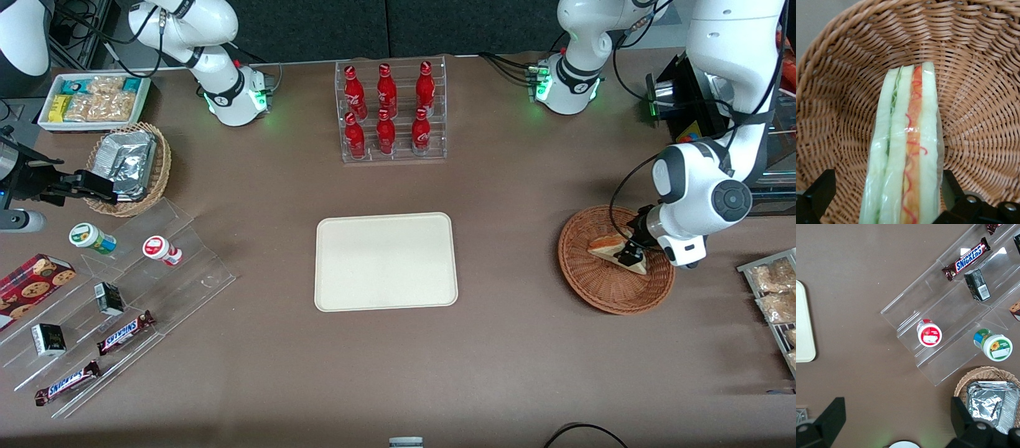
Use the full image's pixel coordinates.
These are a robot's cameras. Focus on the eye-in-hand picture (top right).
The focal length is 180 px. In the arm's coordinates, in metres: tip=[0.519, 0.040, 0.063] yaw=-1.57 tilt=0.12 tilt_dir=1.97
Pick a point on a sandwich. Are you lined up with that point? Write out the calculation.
Sandwich: pixel (905, 154)
Going straight down, the gripper lands at: (890, 172)
Error right in the image ~ 0.017 m
Error up in the image ~ 0.031 m
Image right, in the arm's axes = (cos(yaw), sin(yaw)) = (cos(-1.57), sin(-1.57)) = (0.001, -1.000)
Image up, in the arm's axes = (-sin(yaw), cos(yaw)) = (1.000, 0.001)
Move = error right * image right + error up * image up = 0.017 * (0.001, -1.000) + 0.031 * (1.000, 0.001) = (0.031, -0.017) m
Target = tip + move = (0.519, 0.040) + (0.031, -0.017) = (0.550, 0.023) m
Distance to move = sqrt(0.031**2 + (-0.017)**2) = 0.035 m
Lined up (within 0.02 m)? 0.035 >= 0.02, so no
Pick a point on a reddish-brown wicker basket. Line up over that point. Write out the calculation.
Reddish-brown wicker basket: pixel (995, 93)
Going straight down, the gripper lands at: (890, 172)
Error right in the image ~ 0.102 m
Error up in the image ~ 0.067 m
Image right, in the arm's axes = (cos(yaw), sin(yaw)) = (cos(-1.57), sin(-1.57)) = (0.001, -1.000)
Image up, in the arm's axes = (-sin(yaw), cos(yaw)) = (1.000, 0.001)
Move = error right * image right + error up * image up = 0.102 * (0.001, -1.000) + 0.067 * (1.000, 0.001) = (0.067, -0.102) m
Target = tip + move = (0.519, 0.040) + (0.067, -0.102) = (0.586, -0.062) m
Distance to move = sqrt(0.067**2 + (-0.102)**2) = 0.122 m
Lined up to begin with (within 0.02 m)? 0.122 >= 0.02, so no
